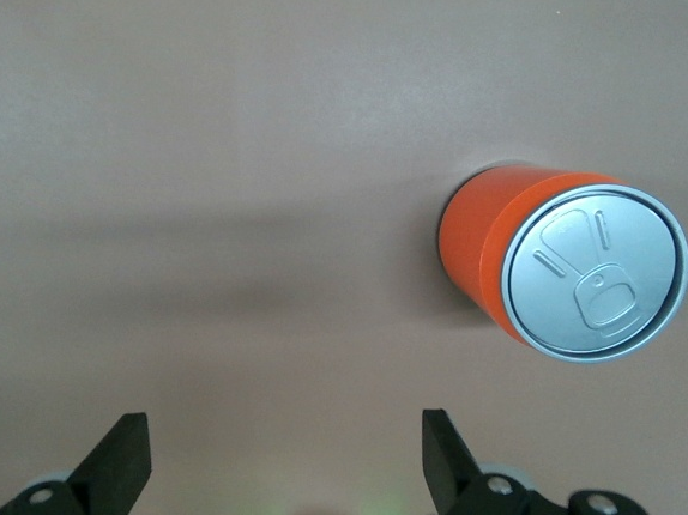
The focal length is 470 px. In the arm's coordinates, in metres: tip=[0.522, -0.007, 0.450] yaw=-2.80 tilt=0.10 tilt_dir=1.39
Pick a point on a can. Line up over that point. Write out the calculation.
Can: at (565, 265)
Where the gripper would land: (321, 225)
Gap right in the image ≈ 0.223 m
Gap up in the image ≈ -0.008 m
Image right, in the arm's axes = (cos(yaw), sin(yaw)) = (cos(-2.80), sin(-2.80)) = (-0.942, -0.335)
Image up, in the arm's axes = (-sin(yaw), cos(yaw)) = (0.335, -0.942)
Move = gap right · image right + gap up · image up = 0.223 · (-0.942, -0.335) + (-0.008) · (0.335, -0.942) = (-0.213, -0.067) m
Target = tip + move = (0.522, -0.007) + (-0.213, -0.067) = (0.309, -0.074) m
Distance to move = √((-0.213)² + (-0.067)²) = 0.223 m
Already lined up (within 0.02 m)? 0.223 ≥ 0.02, so no
